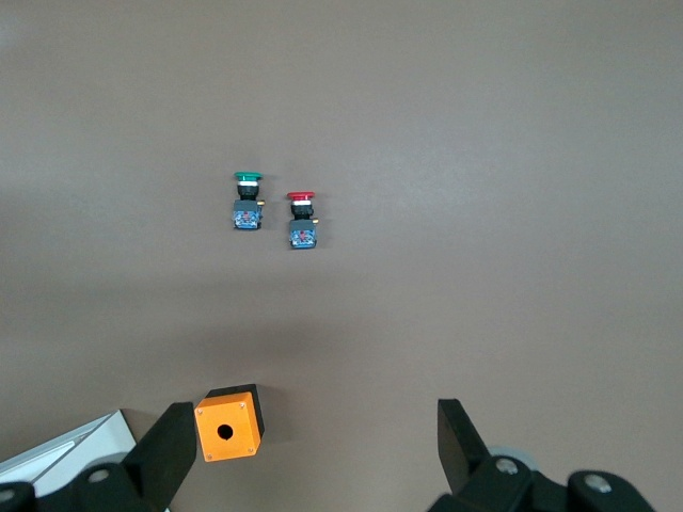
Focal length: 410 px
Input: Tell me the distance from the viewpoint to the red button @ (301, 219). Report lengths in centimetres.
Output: 57.2 centimetres
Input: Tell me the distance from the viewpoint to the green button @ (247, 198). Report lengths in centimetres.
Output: 57.0 centimetres
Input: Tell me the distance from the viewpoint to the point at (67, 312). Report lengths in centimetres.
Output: 60.7 centimetres
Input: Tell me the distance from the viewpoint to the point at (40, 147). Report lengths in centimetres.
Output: 58.3 centimetres
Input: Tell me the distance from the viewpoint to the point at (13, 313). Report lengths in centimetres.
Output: 60.7 centimetres
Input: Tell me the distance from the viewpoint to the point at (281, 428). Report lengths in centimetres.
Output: 62.1 centimetres
